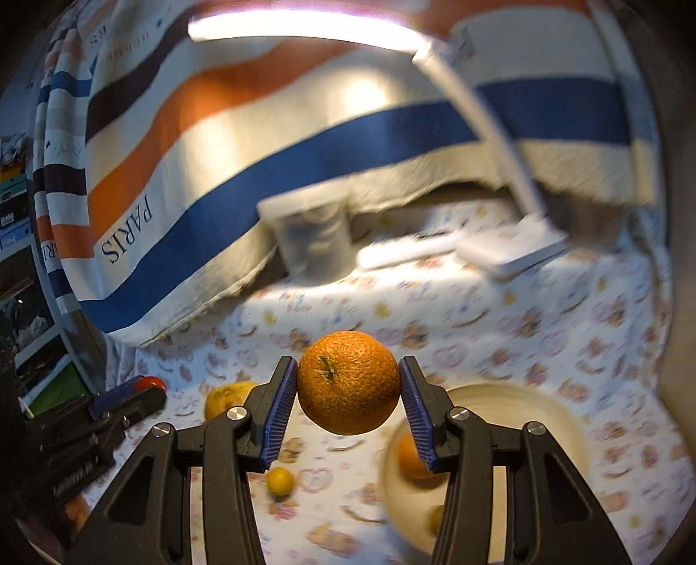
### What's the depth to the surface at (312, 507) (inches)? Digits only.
7.3

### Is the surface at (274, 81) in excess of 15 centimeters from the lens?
Yes

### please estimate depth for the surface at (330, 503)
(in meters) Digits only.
0.187

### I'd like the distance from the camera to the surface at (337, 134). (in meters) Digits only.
0.261

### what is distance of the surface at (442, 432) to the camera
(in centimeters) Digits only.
7.0

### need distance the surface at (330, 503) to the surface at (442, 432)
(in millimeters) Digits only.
194

